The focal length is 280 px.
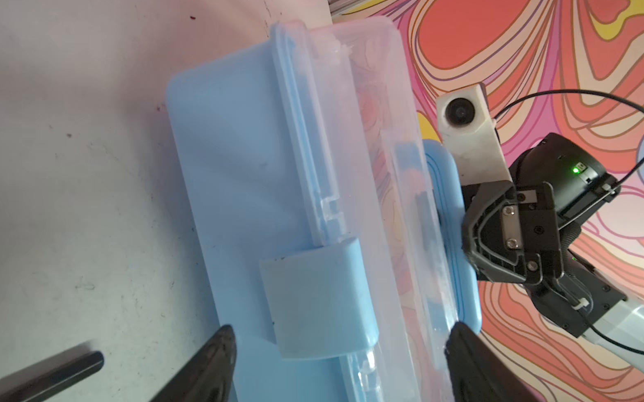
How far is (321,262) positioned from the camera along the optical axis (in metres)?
0.125

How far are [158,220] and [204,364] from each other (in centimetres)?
11.4

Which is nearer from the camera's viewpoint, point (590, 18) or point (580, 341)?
point (590, 18)

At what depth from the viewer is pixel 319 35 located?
0.128 metres

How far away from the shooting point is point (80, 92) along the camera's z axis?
0.143 meters

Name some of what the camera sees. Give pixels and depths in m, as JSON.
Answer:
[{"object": "tabletop", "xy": [50, 113], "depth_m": 0.132}, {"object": "upright blue handle", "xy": [451, 198], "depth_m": 0.158}, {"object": "tool kit case", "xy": [233, 181], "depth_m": 0.140}]

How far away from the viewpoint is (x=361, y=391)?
0.432ft

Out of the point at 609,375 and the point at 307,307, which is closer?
the point at 307,307

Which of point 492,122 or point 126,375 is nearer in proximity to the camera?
point 126,375

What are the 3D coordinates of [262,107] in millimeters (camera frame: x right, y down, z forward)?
(-27, -41, 128)

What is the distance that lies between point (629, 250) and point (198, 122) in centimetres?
76.5

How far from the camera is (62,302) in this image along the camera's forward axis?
0.128 m

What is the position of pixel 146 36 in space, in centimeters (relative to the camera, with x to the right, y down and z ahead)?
(-11.3, -10.0, 18.1)

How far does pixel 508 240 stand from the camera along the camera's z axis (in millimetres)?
185

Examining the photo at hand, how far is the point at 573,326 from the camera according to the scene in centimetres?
25.3

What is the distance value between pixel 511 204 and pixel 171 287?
22.6cm

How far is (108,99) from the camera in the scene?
0.504ft

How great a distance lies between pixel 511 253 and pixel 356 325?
12.9 cm
